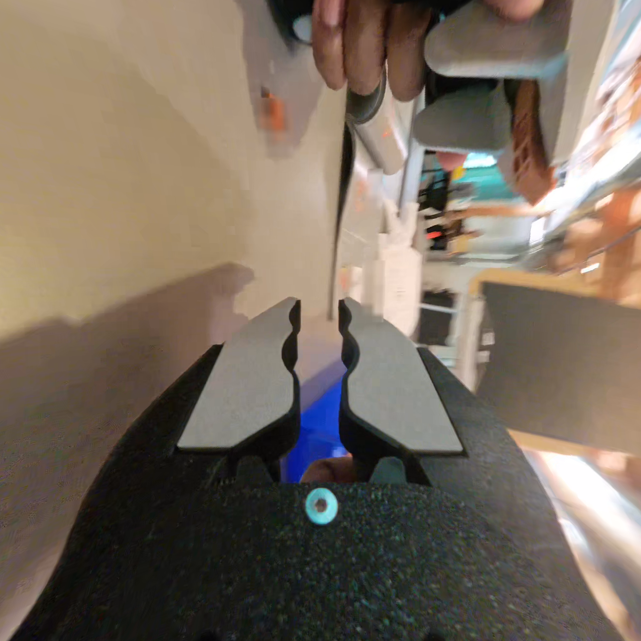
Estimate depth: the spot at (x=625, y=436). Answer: 498 mm
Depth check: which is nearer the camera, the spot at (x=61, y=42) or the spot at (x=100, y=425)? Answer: the spot at (x=61, y=42)
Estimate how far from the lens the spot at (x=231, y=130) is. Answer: 136 mm
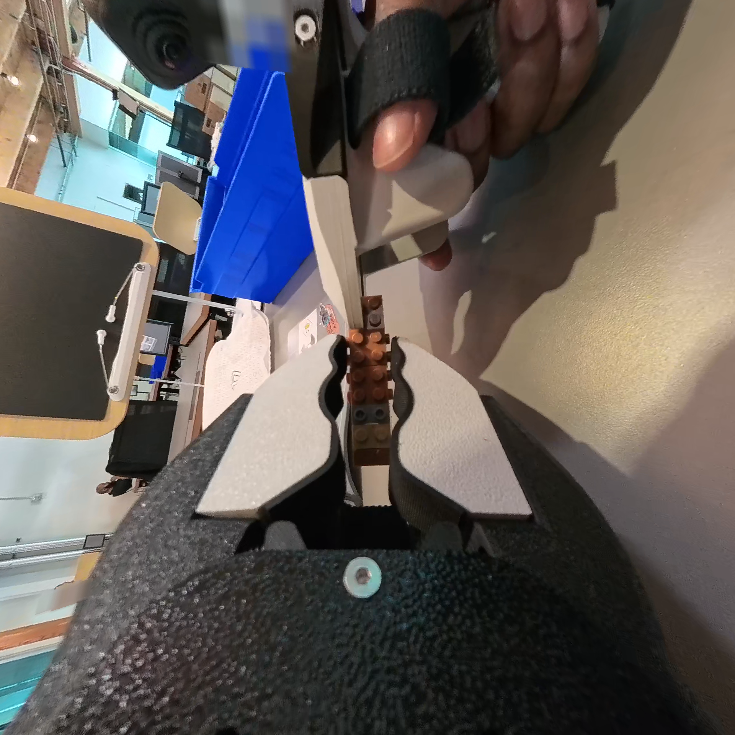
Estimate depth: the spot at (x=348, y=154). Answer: 108 mm
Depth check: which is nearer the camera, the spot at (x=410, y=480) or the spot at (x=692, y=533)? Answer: the spot at (x=410, y=480)
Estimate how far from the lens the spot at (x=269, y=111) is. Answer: 214 mm
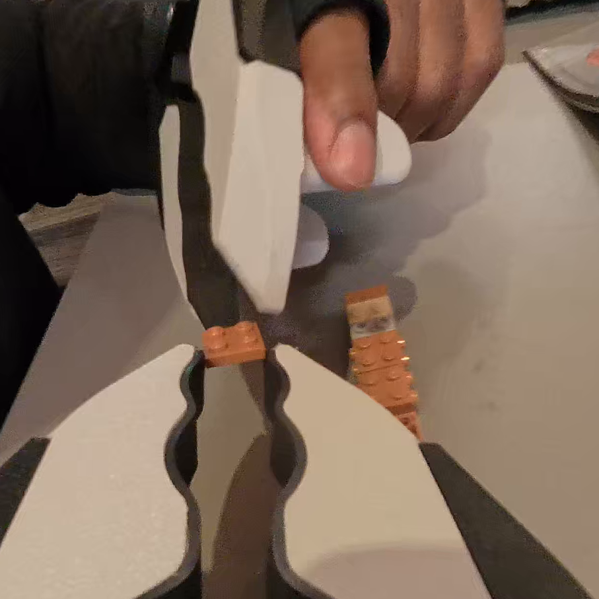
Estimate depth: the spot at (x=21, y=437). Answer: 238 mm
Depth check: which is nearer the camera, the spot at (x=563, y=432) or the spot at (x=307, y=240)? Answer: the spot at (x=563, y=432)
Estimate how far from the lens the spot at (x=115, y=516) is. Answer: 72 mm
